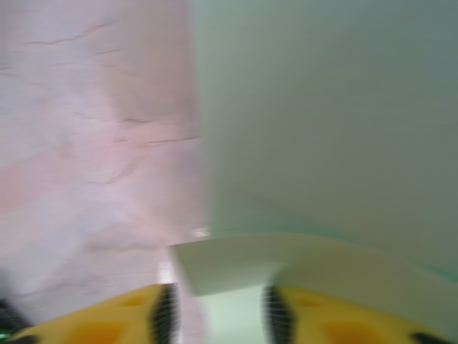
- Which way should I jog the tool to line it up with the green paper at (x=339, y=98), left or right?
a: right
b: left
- a
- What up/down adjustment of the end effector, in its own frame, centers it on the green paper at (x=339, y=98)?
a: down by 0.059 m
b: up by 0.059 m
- b
